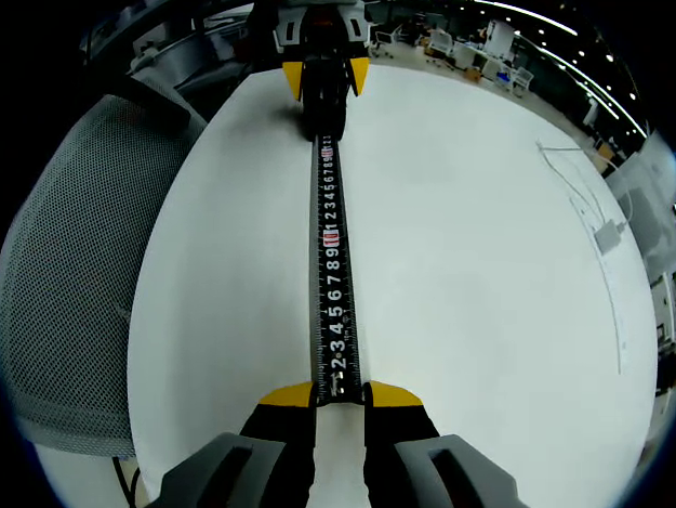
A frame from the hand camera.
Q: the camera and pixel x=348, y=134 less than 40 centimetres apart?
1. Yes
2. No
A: 1
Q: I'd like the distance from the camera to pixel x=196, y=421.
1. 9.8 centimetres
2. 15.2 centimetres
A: 1
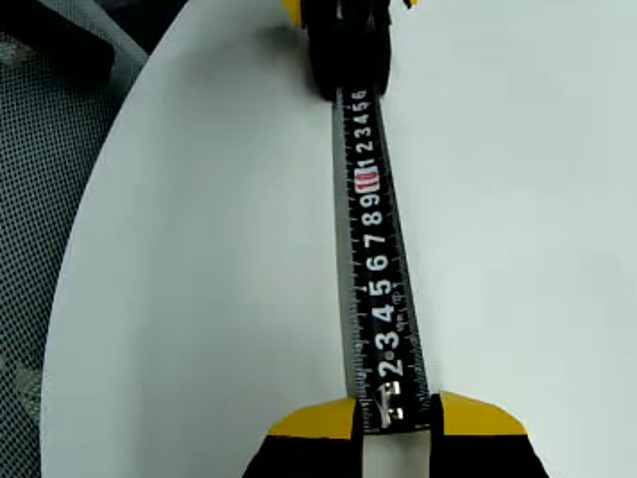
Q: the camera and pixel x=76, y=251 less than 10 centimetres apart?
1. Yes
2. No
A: 2
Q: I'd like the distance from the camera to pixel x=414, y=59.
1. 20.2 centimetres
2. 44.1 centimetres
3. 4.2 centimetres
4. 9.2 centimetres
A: 1
